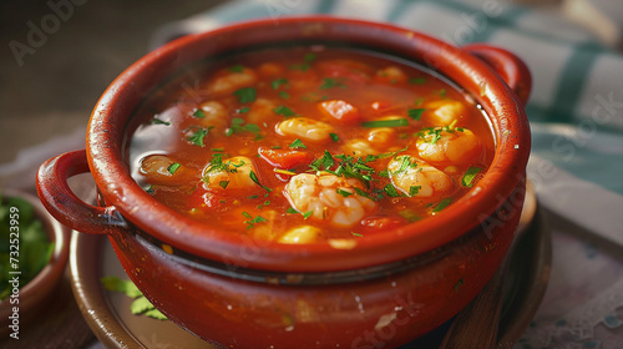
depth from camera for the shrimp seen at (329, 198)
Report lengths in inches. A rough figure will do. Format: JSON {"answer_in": 15}
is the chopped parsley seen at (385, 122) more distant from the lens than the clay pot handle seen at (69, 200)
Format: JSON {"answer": true}
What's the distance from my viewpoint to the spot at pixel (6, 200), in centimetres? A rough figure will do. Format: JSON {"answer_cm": 51}
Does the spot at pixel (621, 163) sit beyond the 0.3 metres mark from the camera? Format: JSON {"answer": true}
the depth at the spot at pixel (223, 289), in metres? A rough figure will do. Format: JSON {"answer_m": 0.36}
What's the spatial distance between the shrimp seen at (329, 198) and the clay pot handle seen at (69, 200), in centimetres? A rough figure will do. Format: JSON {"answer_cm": 10}
